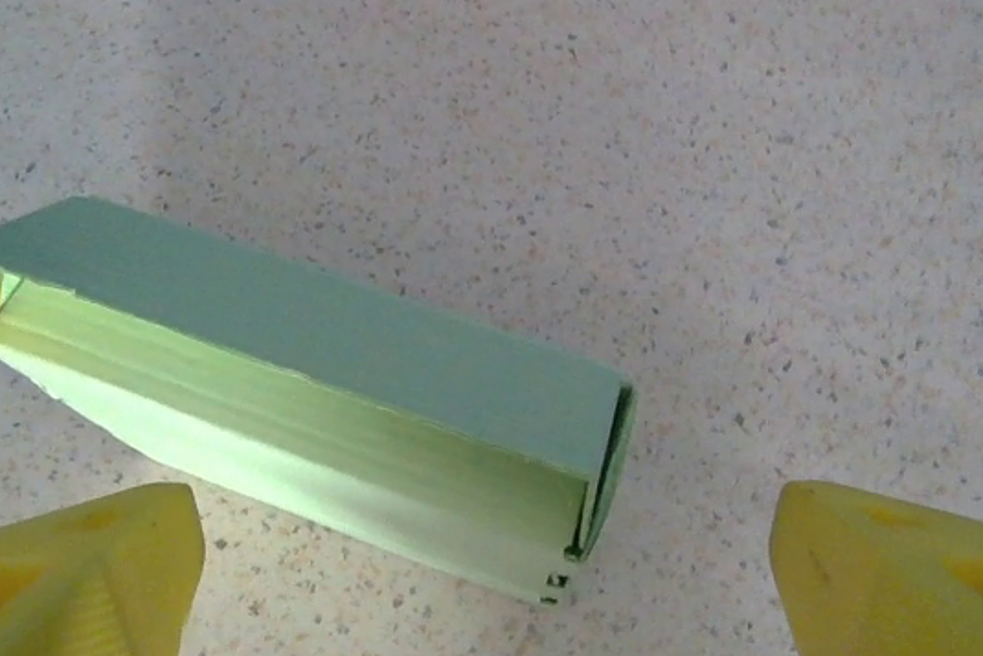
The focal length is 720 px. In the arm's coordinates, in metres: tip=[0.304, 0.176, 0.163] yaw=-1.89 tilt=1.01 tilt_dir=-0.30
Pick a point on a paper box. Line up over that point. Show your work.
Paper box: pixel (309, 392)
Where the gripper would land: (504, 619)
Error right in the picture ≈ -0.036 m
Error up in the picture ≈ 0.031 m
Picture right, in the arm's axes = (cos(yaw), sin(yaw)) = (cos(-1.89), sin(-1.89)) = (-0.314, -0.949)
Picture up, in the arm's axes = (-sin(yaw), cos(yaw)) = (0.949, -0.314)
Move = error right * picture right + error up * picture up = -0.036 * (-0.314, -0.949) + 0.031 * (0.949, -0.314) = (0.041, 0.024) m
Target = tip + move = (0.304, 0.176) + (0.041, 0.024) = (0.345, 0.200) m
Length of the move = sqrt(0.041^2 + 0.024^2) = 0.048 m
Lined up before the move (within 0.02 m)? 0.048 >= 0.02, so no
